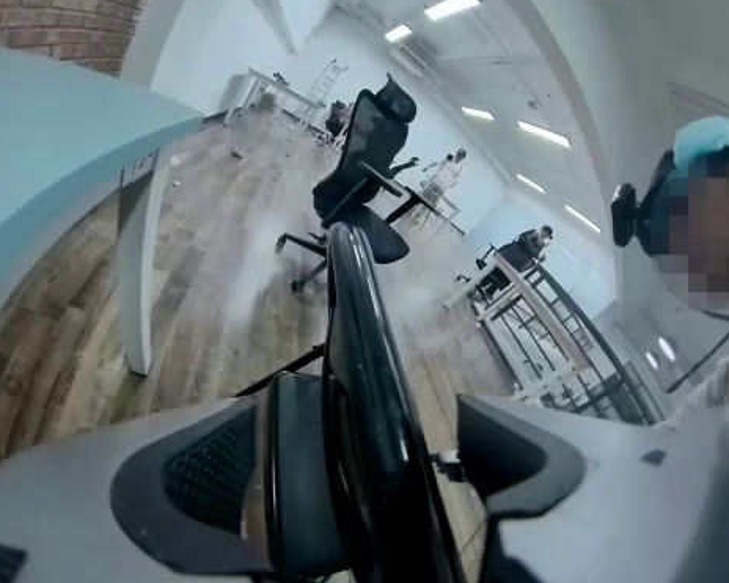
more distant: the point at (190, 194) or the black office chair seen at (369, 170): The point at (190, 194).
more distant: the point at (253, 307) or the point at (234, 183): The point at (234, 183).
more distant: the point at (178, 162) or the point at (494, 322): The point at (494, 322).
